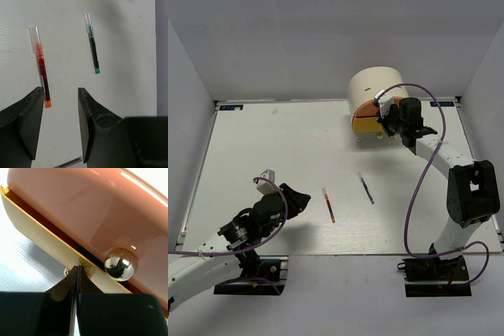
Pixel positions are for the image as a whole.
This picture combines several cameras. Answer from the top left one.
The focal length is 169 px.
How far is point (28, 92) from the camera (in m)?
0.275
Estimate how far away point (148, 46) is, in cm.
64.6
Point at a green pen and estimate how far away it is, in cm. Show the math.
Location: (92, 49)
Edge pixels: (86, 14), (97, 73)
Span in the image = √((97 − 86)² + (73 − 14)²) = 60 px
Real span ≈ 14.1 cm
Depth = focal length × real span / span in the image = 169 × 14.1 / 60 = 39.7 cm
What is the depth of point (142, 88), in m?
0.592
